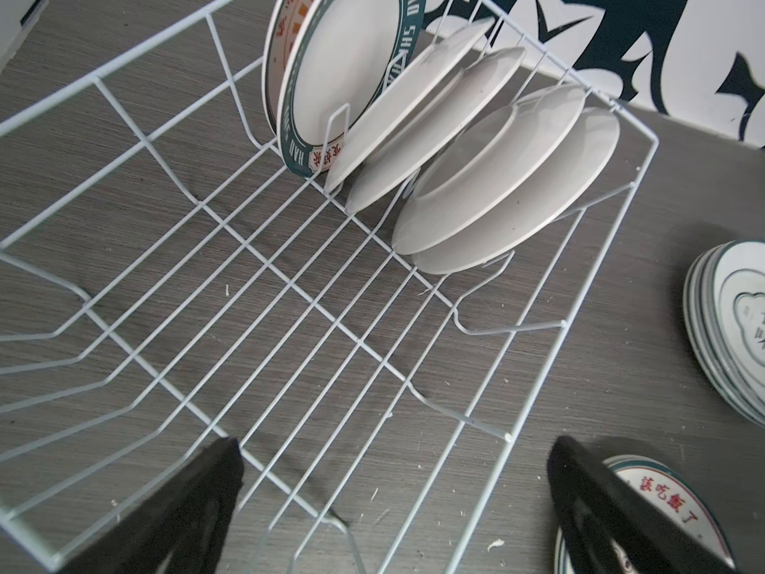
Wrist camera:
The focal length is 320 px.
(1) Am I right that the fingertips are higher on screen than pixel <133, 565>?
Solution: yes
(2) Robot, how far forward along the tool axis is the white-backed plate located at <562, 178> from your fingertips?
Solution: 13.5 centimetres
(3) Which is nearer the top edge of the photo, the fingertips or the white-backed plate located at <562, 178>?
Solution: the white-backed plate located at <562, 178>
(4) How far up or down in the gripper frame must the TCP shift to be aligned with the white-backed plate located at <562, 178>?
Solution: 5.0 centimetres up
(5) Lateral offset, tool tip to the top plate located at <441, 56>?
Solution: 3.3 centimetres right
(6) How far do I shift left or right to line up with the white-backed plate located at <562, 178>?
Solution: 10.5 centimetres right
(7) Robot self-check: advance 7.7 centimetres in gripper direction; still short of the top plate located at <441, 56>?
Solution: yes
